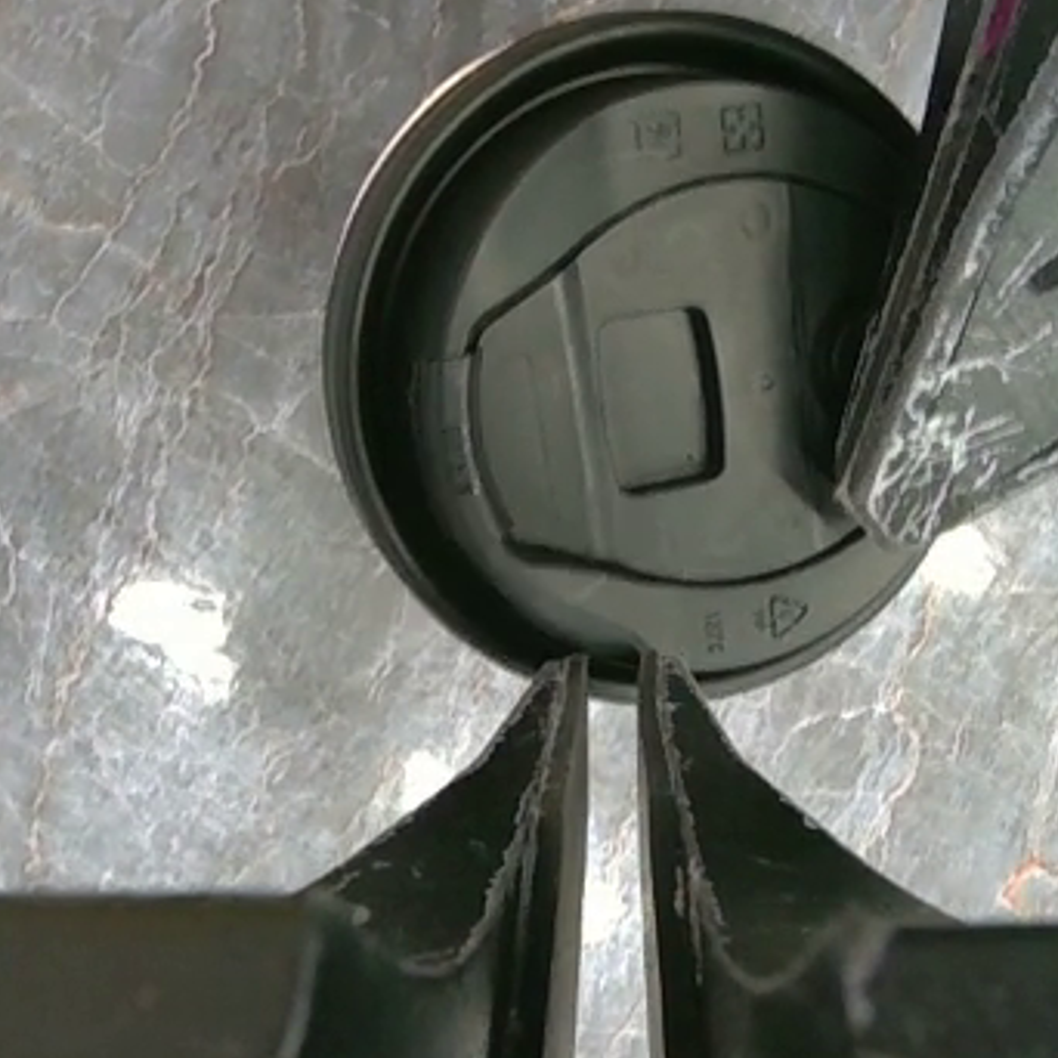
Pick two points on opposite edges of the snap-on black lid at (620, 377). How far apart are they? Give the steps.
Physical size: about 8.1 cm
Opposite edges: (618, 17), (623, 688)
Apparent size = sqrt((623 - 618)^2 + (688 - 17)^2) = 671 px
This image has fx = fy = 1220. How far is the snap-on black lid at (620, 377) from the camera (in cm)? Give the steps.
Depth = focal length * physical size / apparent size = 1220 * 8.1 / 671 = 14.7 cm
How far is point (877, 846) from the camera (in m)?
0.288
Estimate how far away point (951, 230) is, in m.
0.124
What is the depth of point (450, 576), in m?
0.147
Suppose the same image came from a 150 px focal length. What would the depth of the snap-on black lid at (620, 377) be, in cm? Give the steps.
Depth = focal length * physical size / apparent size = 150 * 8.1 / 671 = 1.8 cm
